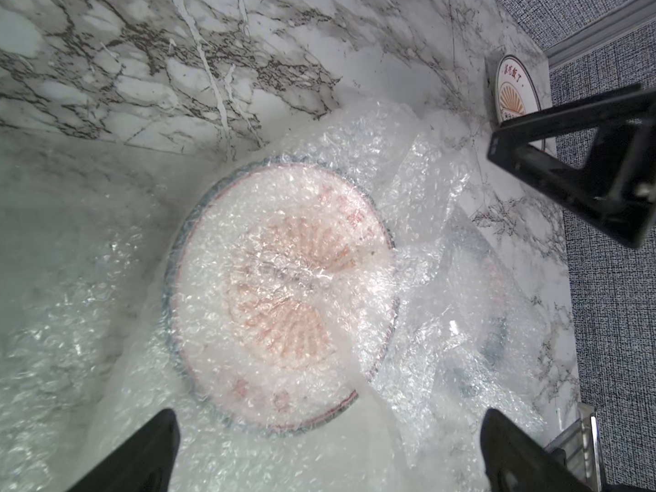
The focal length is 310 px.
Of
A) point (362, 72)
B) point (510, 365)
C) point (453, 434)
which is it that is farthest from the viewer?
point (510, 365)

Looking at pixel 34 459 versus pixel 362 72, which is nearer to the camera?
pixel 34 459

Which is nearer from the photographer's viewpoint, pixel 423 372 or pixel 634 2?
pixel 423 372

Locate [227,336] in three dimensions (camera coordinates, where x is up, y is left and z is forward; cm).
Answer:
(-5.4, 6.4, 19.2)

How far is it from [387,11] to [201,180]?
11.38 inches

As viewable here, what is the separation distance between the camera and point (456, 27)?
0.437 m

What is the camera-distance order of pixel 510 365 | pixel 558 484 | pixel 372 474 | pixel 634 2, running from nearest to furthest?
pixel 558 484, pixel 372 474, pixel 510 365, pixel 634 2

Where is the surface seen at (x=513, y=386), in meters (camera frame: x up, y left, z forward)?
(-0.161, -0.225, 0.374)

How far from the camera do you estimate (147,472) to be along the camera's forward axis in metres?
0.078

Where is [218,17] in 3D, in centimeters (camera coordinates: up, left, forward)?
(15.4, 7.9, 22.0)

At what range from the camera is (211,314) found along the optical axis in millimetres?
188

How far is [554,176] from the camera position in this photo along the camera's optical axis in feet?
0.483

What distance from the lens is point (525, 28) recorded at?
61.0 centimetres

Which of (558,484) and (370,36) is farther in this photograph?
(370,36)

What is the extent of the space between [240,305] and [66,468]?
110 millimetres

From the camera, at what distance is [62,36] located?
164mm

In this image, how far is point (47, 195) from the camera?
154 millimetres

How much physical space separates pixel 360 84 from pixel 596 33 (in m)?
0.676

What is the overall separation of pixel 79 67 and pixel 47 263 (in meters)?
0.102

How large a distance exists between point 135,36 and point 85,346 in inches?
6.76

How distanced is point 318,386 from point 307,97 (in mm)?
219

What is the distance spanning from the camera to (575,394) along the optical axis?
0.576 meters

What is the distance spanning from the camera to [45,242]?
0.152m
